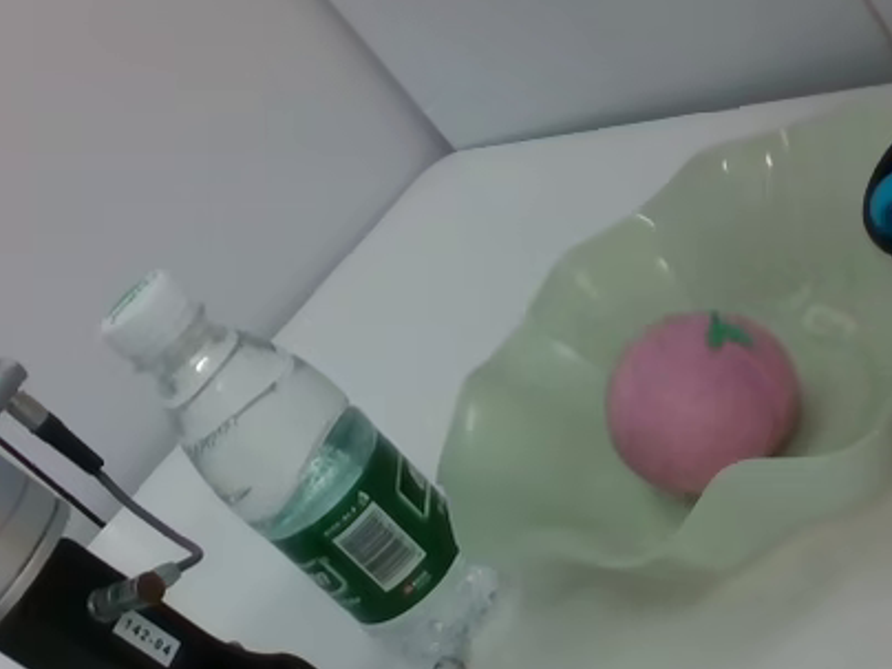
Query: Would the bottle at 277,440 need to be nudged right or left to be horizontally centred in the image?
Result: Right.
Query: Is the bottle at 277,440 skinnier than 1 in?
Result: No.
